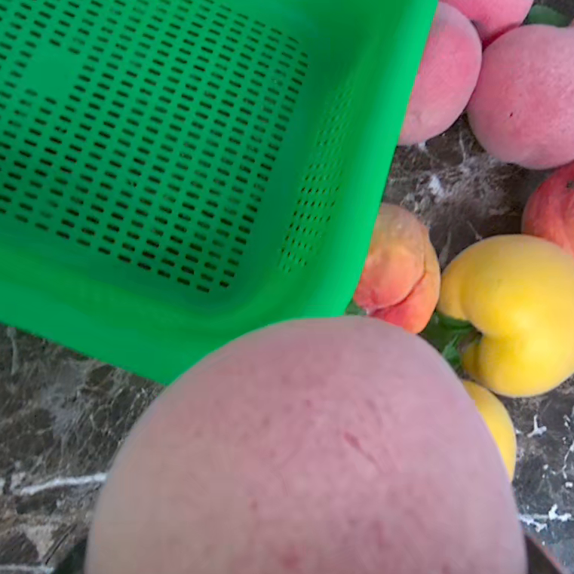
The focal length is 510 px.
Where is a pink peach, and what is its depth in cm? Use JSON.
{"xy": [304, 508], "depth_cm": 6.8}
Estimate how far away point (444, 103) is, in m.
0.278
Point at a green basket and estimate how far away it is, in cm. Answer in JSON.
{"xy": [398, 56], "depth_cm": 23.5}
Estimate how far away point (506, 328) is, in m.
0.254
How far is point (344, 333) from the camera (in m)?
0.084
